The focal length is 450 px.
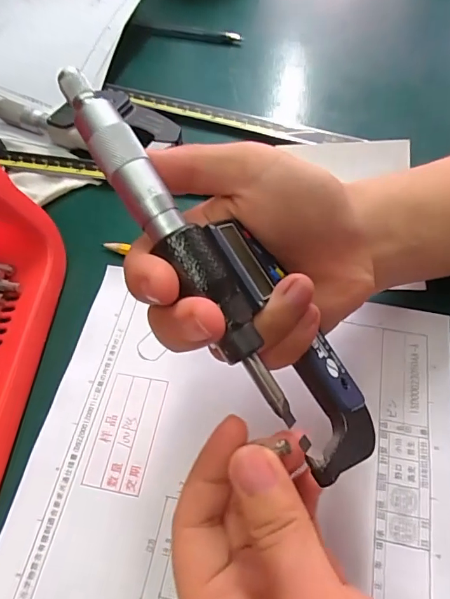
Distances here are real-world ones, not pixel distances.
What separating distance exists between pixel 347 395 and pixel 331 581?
0.241ft

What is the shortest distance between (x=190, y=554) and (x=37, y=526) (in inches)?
4.06

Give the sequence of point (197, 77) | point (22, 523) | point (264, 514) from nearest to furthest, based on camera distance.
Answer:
point (264, 514) → point (22, 523) → point (197, 77)

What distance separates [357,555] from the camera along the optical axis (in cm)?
19.3

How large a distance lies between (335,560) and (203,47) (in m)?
0.404

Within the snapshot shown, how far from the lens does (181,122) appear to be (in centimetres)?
35.3

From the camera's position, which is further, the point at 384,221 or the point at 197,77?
the point at 197,77

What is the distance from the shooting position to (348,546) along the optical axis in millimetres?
195

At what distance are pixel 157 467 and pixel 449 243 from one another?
0.603 ft

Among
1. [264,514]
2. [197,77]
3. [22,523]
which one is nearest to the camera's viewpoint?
[264,514]

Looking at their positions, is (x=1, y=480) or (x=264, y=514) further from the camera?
(x=1, y=480)

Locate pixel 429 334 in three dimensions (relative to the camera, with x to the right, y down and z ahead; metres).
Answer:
(0.116, 0.020, 0.255)

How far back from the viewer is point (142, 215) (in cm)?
16.5

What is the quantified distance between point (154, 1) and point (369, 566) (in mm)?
457

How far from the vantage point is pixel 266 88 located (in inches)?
14.74

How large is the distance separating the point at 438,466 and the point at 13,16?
1.587 feet

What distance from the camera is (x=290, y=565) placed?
13.4 cm

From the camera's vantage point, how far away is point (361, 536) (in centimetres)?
20.0

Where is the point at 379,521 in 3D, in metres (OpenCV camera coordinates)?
(0.073, 0.104, 0.211)

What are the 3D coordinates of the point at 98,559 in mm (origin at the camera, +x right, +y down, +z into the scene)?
(-60, 123, 212)

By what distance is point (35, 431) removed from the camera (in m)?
0.241

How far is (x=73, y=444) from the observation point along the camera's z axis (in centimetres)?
23.7
